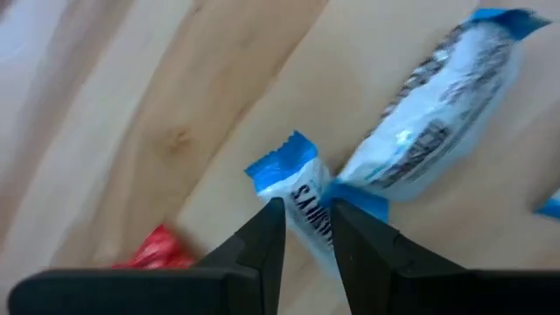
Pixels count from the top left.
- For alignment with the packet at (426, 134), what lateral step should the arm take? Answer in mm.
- right: 39 millimeters
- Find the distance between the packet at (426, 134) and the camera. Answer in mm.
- ~96 millimeters
